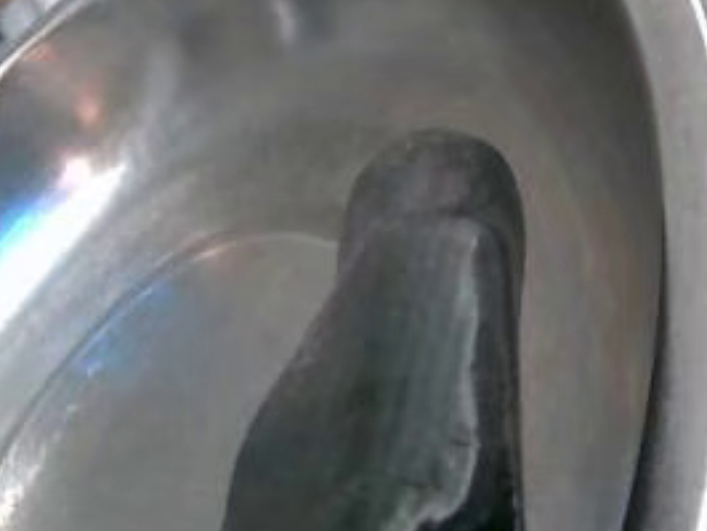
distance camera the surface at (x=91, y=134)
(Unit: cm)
Close to 21.3 centimeters.
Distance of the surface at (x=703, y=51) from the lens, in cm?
8.6 centimeters or so.
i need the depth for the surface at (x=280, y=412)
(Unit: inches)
About 2.7 inches.
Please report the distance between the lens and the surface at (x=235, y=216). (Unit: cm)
Approximately 19.2 centimeters.
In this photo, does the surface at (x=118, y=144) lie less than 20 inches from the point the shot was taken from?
yep
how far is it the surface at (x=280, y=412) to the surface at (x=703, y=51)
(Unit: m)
About 0.046 meters apart.
